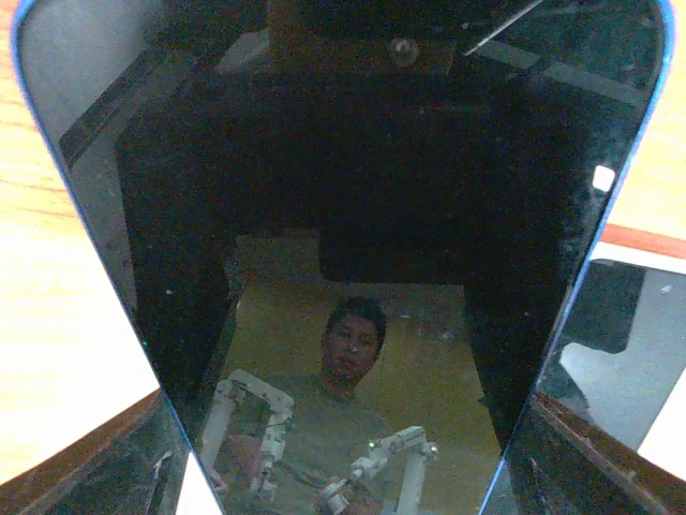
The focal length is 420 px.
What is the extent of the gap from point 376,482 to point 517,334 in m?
0.06

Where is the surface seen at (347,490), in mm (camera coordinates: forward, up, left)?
(102, -57, -2)

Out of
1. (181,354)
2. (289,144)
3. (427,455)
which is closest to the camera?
(289,144)

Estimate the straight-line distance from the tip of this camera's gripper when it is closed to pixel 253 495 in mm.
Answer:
36

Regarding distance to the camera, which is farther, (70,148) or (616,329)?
(616,329)

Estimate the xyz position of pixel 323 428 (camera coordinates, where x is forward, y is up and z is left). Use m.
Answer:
(0.092, -0.037, 0.004)

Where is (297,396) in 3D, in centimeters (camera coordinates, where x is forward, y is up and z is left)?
(8.6, -2.8, 0.9)

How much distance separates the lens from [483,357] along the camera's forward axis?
7.2 cm

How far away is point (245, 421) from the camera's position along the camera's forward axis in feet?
0.30

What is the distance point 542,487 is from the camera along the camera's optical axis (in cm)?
7.7

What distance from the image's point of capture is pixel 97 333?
13.7 centimetres

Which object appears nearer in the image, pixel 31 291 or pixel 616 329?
pixel 31 291

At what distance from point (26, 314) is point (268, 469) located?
0.09 meters

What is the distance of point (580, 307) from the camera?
0.15 meters

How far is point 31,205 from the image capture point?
120 millimetres

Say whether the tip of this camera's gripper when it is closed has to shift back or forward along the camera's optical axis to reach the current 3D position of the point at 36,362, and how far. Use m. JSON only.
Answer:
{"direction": "forward", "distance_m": 0.042}

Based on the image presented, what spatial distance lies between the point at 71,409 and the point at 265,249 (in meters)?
0.13

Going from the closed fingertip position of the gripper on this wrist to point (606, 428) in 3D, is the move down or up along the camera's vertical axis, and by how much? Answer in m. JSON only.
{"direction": "down", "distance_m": 0.038}

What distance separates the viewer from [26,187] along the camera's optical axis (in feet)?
0.39

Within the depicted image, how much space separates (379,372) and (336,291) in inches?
0.83

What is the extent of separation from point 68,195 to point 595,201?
0.13m

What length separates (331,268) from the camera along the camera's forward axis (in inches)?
2.51

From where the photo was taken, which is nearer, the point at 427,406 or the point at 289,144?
the point at 289,144

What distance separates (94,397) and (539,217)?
153mm

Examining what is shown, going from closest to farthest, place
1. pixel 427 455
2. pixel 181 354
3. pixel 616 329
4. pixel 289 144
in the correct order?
pixel 289 144
pixel 181 354
pixel 427 455
pixel 616 329

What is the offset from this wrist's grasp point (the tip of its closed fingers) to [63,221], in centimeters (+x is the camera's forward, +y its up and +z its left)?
(2.8, 4.6, 8.3)

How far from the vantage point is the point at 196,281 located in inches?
2.57
